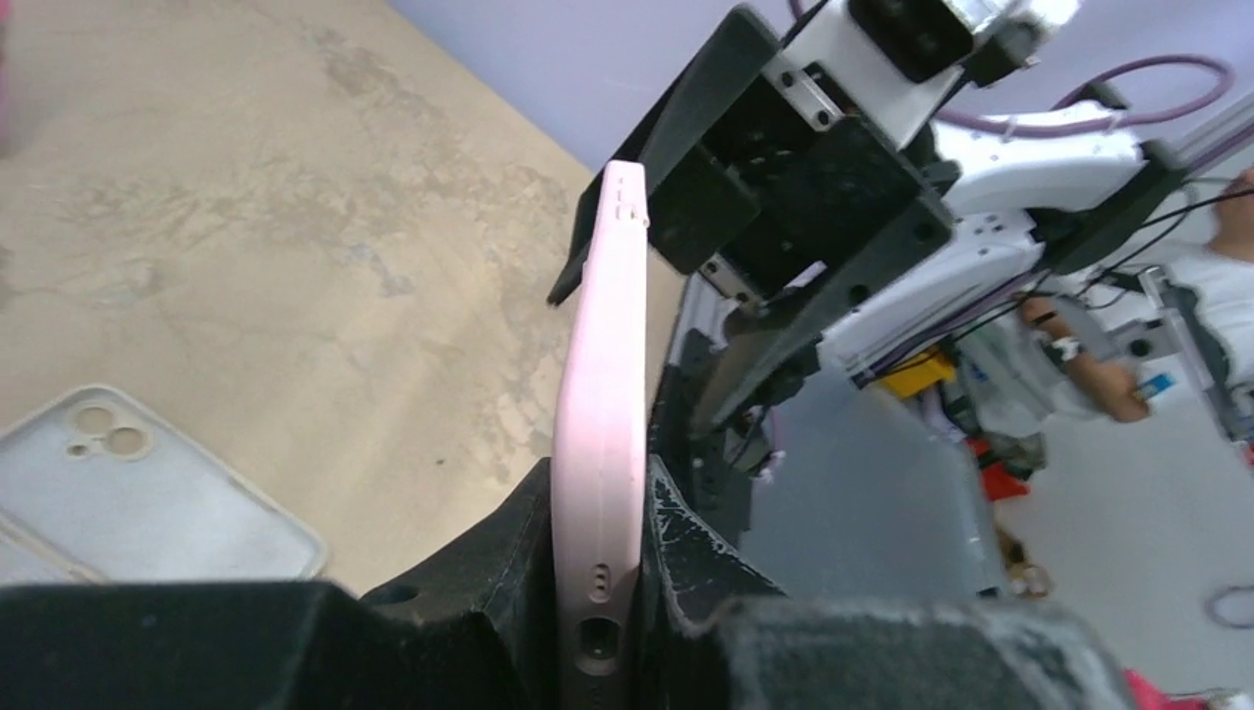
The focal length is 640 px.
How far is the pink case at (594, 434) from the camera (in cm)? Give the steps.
Physical size ≈ 1.2 cm
Endpoints: (555, 434), (645, 436)
Size in the image = √((645 - 555)² + (436 - 434)²) = 90 px
Depth = focal length · physical size / size in the image = 640 · 1.2 / 90 = 8.5 cm
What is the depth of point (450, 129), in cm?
64.7
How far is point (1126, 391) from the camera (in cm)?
132.9
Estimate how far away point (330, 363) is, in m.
0.422
